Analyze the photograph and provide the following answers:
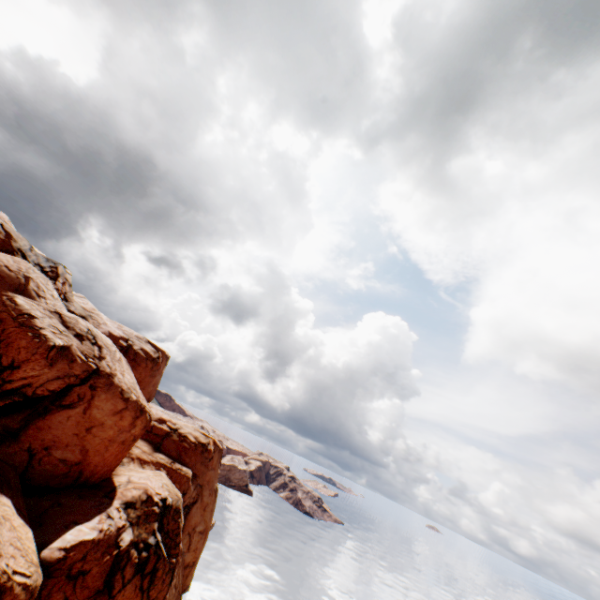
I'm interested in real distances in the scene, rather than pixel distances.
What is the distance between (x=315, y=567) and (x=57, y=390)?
262ft

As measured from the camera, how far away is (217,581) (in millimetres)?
49875

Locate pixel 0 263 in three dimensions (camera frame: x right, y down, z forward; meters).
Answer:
(-25.54, -3.08, 25.58)

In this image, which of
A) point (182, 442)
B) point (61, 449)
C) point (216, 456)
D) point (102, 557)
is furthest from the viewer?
point (216, 456)

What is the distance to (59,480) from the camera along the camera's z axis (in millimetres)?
25203

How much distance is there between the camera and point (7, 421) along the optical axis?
914 inches

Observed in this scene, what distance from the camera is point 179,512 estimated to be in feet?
98.6

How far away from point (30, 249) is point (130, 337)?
45.0 feet

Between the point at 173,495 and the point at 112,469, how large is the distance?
21.3ft

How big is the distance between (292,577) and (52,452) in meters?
62.8

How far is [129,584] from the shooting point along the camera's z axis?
22562mm

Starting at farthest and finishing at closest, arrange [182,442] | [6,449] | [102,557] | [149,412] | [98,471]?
[182,442] → [149,412] → [98,471] → [6,449] → [102,557]

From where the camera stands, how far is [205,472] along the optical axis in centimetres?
4766

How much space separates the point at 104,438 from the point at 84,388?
506 centimetres

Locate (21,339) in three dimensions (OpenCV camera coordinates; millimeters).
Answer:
(-20991, 2999, 22578)

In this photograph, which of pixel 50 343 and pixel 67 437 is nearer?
pixel 50 343

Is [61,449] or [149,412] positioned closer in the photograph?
[61,449]

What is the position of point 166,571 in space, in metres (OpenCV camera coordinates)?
(-11.70, 23.78, 26.28)

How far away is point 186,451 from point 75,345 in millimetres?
26901

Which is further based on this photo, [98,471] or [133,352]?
[133,352]

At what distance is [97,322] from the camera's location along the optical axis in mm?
33812

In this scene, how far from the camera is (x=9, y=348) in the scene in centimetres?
2222

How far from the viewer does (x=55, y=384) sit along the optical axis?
2442cm
